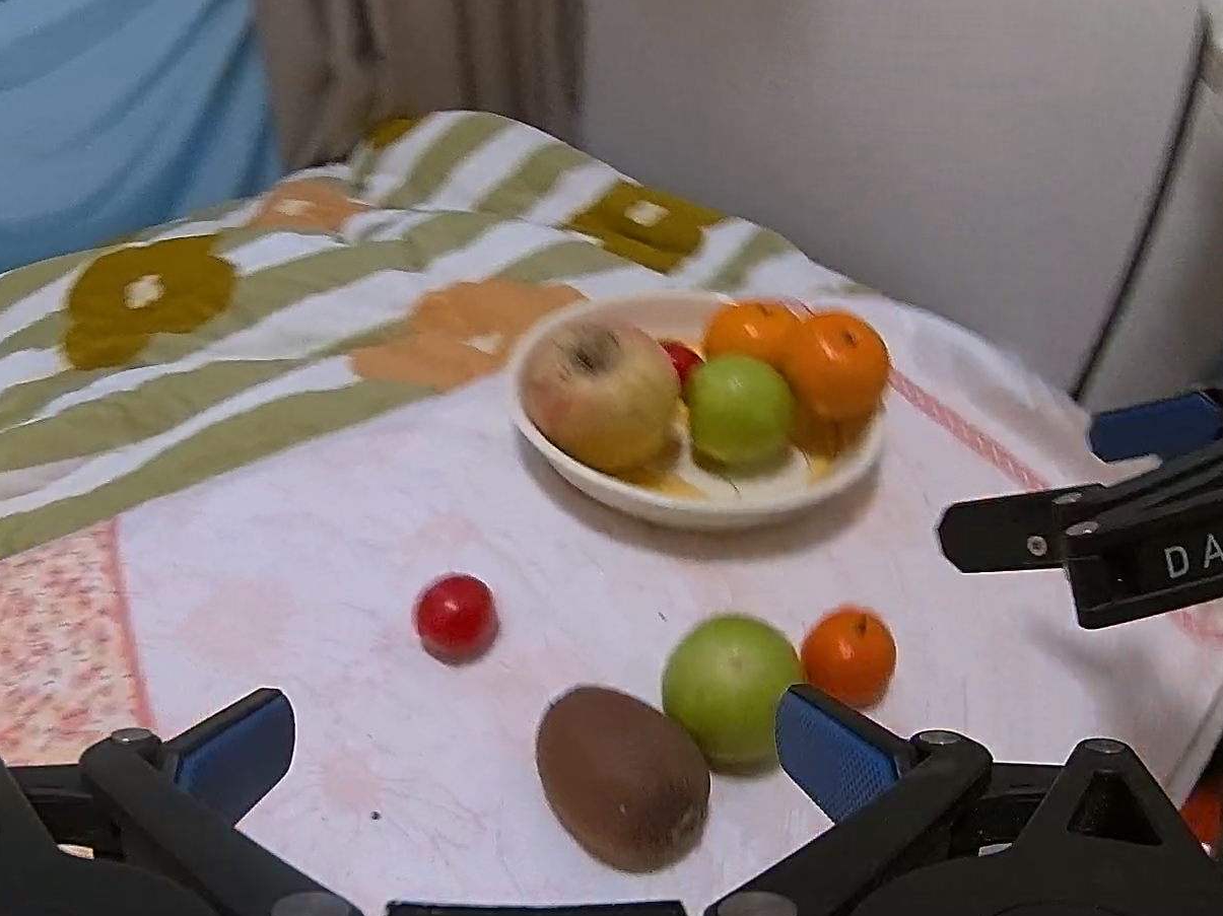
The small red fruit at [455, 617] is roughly 3.3 cm across.
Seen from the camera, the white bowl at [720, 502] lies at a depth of 32.1 cm.
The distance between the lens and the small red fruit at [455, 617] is 29.9 cm.
